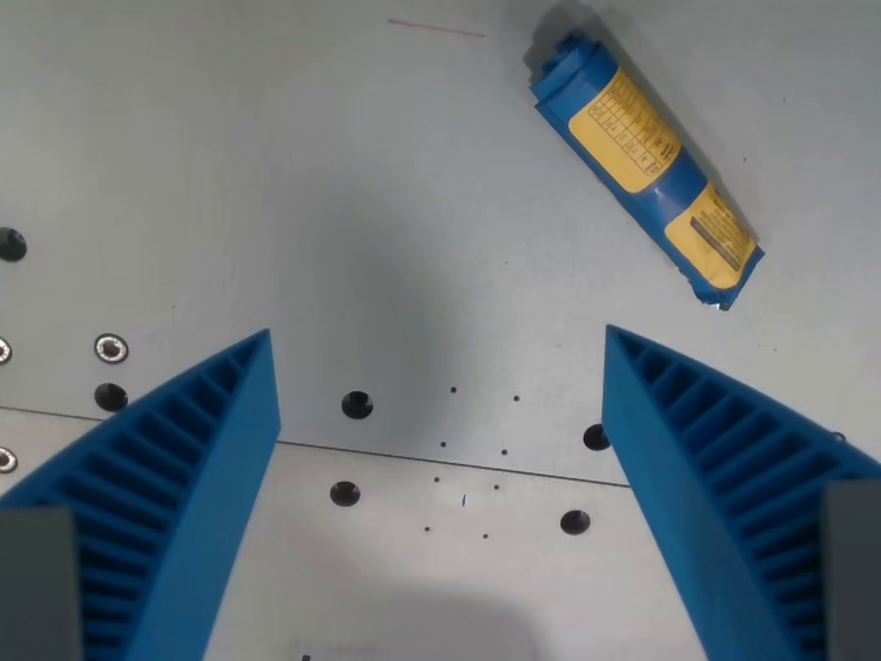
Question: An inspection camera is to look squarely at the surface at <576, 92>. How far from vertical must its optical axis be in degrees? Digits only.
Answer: 17

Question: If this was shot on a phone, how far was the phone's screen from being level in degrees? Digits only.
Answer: 24

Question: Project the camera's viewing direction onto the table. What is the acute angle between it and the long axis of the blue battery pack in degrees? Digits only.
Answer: 43

